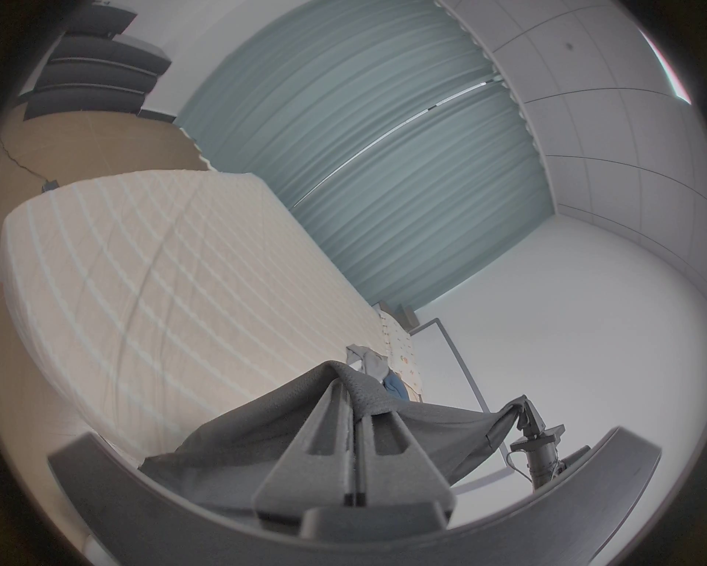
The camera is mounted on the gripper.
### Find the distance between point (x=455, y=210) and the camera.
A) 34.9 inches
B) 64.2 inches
B

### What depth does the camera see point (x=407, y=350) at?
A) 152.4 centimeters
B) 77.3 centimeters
A

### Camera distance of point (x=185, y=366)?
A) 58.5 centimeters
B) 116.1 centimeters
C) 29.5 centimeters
C

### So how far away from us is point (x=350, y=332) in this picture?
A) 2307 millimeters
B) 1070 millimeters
B

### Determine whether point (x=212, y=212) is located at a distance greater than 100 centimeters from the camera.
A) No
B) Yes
A

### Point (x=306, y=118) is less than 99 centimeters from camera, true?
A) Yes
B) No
B

